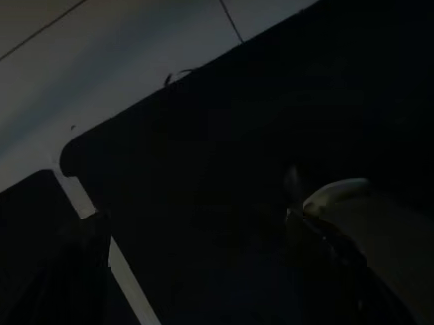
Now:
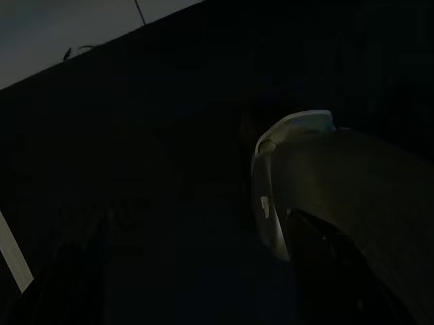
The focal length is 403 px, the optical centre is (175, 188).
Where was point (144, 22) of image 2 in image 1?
[241, 40]
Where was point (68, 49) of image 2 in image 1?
[168, 75]
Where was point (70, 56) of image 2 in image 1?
[170, 81]
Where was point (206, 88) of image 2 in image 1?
[310, 100]
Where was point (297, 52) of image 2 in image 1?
[410, 52]
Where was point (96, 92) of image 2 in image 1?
[197, 115]
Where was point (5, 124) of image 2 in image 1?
[111, 154]
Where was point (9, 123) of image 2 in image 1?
[114, 152]
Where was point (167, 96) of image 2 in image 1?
[269, 112]
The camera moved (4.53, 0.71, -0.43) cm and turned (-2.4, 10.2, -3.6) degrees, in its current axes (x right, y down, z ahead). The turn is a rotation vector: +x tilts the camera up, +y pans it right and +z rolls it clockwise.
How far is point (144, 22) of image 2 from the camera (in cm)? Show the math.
Same point in image 1: (241, 40)
Lens distortion: small
With the camera's turn undone = (241, 40) rotated by (2.4, -10.2, 3.6) degrees = (179, 25)
Shift in x = 179 − 144 = 35 px
Pixels from centre = 179 − 175 = 4 px
Depth = (focal length × move right − pixels from centre × move ahead) / shift = (403 × 4.53 − 4 × (-0.43)) / 35 = (1825.59 − (-1.72)) / 35 = 1827.31 / 35 = 52.2 cm
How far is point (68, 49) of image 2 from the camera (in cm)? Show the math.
Same point in image 1: (168, 75)
Lens distortion: small
With the camera's turn undone = (168, 75) rotated by (2.4, -10.2, 3.6) degrees = (103, 52)
Shift in x = 103 − 68 = 35 px
Pixels from centre = 103 − 175 = -72 px
Depth = (focal length × move right − pixels from centre × move ahead) / shift = (403 × 4.53 − (-72) × (-0.43)) / 35 = (1825.59 − 30.96) / 35 = 1794.63 / 35 = 51.3 cm
